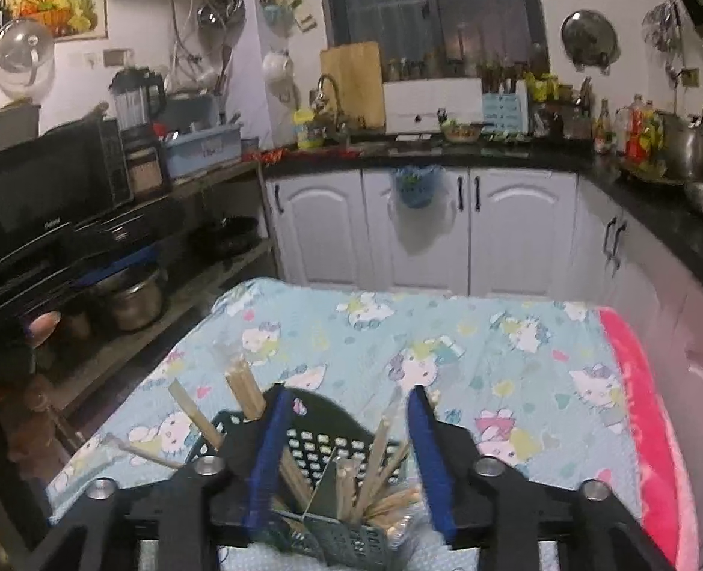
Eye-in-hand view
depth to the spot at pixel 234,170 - 1312mm.
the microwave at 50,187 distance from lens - 651mm.
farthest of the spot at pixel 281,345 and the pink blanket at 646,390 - The spot at pixel 281,345.
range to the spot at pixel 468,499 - 67mm.
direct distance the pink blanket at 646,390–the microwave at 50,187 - 1236mm.
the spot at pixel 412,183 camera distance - 1266mm.
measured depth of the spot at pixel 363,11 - 1669mm.
